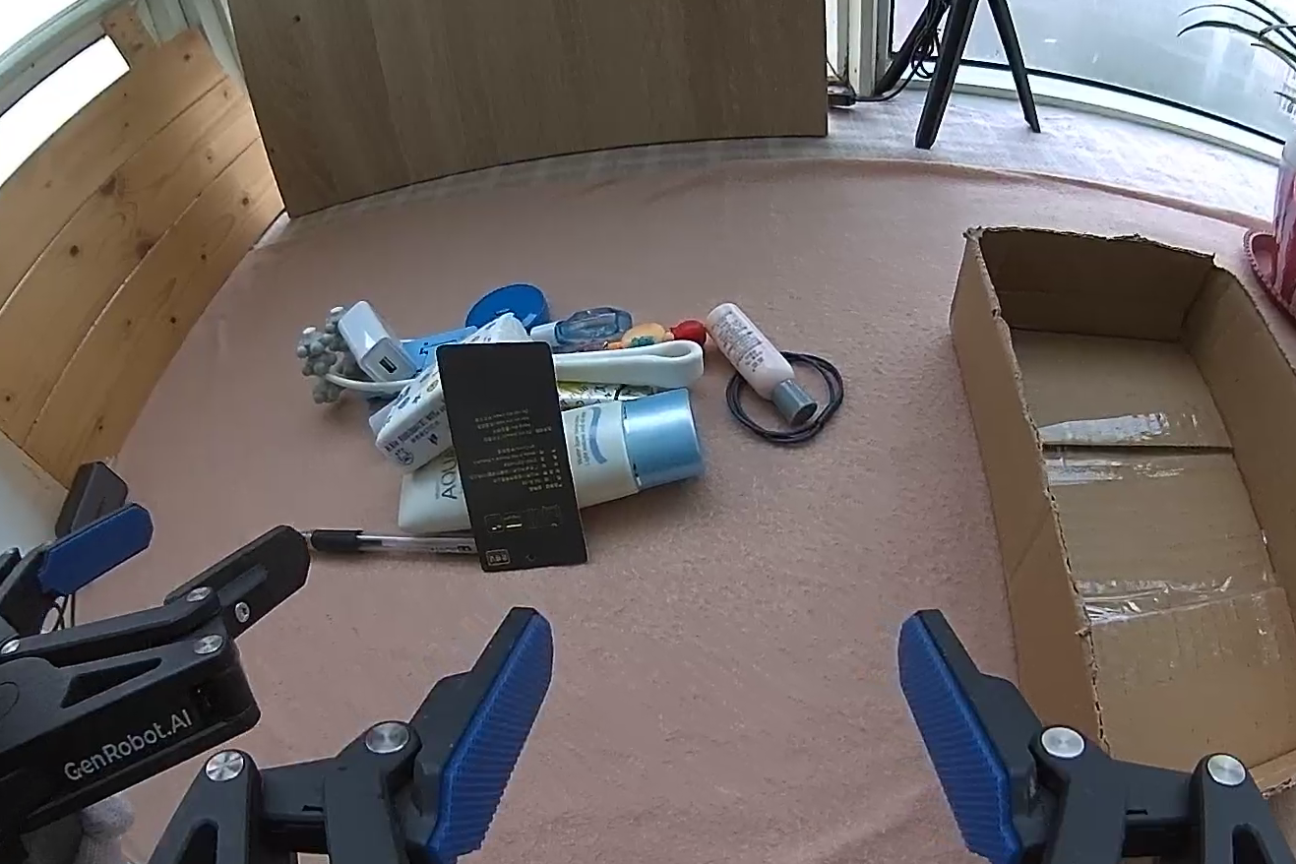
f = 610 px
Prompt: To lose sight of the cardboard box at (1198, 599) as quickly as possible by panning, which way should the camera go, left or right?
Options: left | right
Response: left

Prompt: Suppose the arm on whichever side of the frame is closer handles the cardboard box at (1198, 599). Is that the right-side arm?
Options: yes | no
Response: yes

